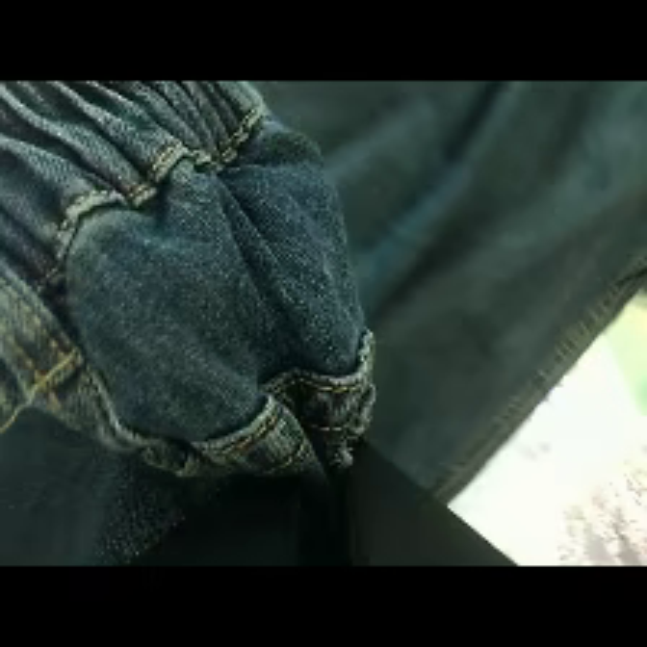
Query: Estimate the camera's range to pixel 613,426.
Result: 42.0 cm.
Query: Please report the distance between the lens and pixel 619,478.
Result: 41.4 cm.
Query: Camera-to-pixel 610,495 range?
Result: 40.9 cm.
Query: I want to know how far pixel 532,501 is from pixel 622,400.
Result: 9.4 cm.
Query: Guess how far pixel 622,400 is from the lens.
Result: 42.5 cm.
